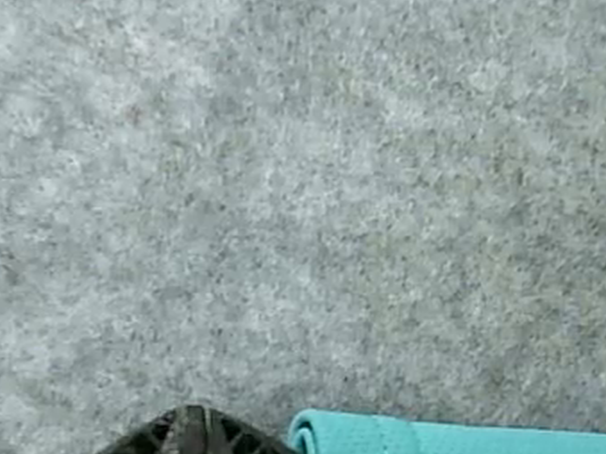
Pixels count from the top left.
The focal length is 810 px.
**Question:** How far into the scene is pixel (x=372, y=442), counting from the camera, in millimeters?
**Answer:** 132

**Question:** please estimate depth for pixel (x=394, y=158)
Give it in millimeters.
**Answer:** 165

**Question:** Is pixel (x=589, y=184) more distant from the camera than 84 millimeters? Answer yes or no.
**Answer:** Yes.

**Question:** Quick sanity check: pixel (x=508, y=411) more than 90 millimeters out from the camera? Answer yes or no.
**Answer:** Yes.

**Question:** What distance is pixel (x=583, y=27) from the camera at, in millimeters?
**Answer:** 179

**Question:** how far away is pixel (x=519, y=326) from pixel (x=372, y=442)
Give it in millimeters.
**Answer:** 47

